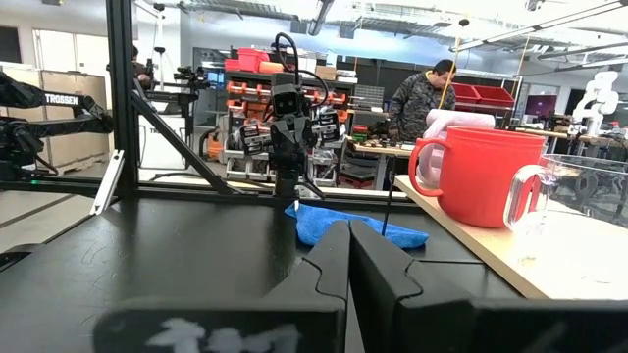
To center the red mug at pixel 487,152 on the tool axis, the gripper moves 148 mm to the right and 26 mm down.
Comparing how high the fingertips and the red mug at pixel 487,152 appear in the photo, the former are lower.
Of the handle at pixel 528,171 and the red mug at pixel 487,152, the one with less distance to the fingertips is the handle.
